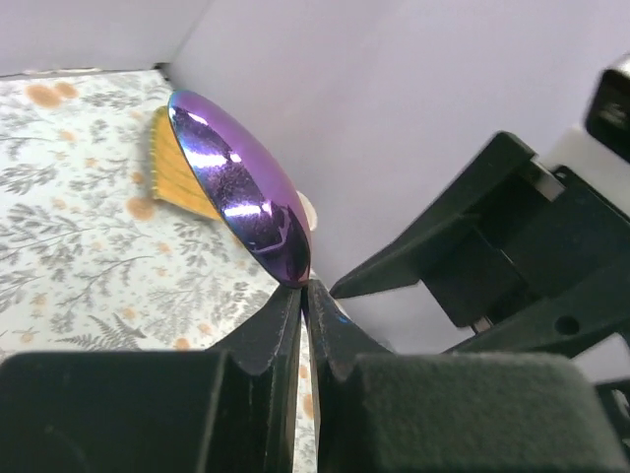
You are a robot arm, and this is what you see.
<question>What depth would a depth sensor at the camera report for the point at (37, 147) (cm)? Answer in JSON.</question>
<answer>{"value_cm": 49.4}</answer>
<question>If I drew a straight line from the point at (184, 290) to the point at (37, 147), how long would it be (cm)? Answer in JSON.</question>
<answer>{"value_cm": 26.5}</answer>
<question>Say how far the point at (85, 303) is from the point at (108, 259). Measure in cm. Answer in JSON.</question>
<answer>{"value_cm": 6.7}</answer>
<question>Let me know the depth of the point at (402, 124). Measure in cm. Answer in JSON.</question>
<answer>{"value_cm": 66.2}</answer>
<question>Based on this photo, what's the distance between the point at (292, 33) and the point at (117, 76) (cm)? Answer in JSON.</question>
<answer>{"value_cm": 31.3}</answer>
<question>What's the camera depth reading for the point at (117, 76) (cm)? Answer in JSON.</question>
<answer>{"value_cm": 65.9}</answer>
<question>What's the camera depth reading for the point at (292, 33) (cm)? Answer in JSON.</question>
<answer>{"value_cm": 67.2}</answer>
